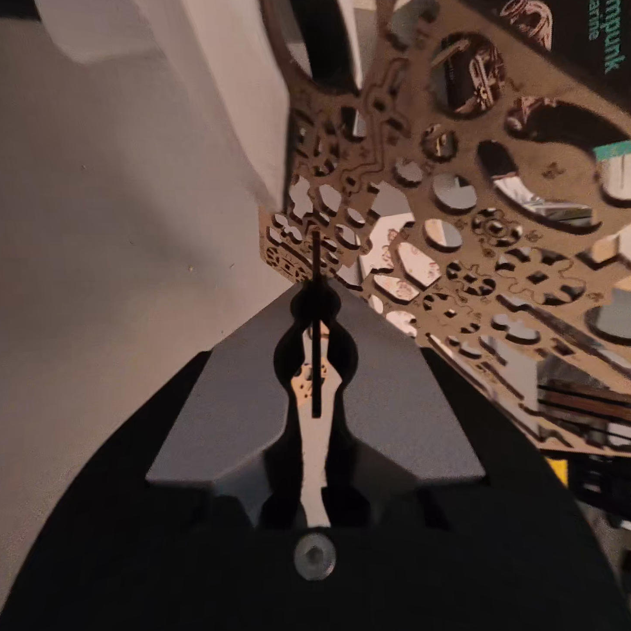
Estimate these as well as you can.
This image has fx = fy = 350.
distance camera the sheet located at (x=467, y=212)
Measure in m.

0.090 m

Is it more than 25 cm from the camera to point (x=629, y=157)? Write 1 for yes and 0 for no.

1

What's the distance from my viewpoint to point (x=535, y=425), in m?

0.141 m

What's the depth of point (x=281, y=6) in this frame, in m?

0.116 m

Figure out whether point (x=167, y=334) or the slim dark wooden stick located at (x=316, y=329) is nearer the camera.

the slim dark wooden stick located at (x=316, y=329)

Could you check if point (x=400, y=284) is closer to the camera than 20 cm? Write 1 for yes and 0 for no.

1

